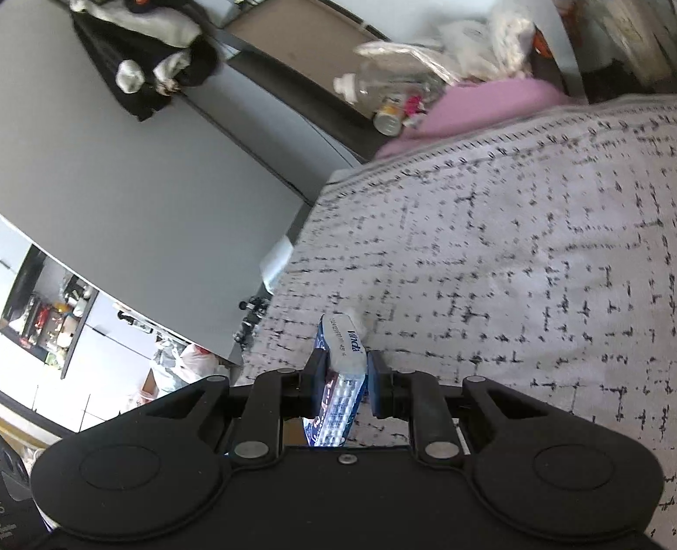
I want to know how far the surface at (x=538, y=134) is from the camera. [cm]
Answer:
31.4
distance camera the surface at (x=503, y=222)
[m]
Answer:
0.311
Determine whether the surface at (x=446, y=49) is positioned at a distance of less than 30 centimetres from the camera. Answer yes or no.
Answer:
no
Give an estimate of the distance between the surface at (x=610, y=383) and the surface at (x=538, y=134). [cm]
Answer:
29.6
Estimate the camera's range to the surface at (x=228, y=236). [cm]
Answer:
142.4
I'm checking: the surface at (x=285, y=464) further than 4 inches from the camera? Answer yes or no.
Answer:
no
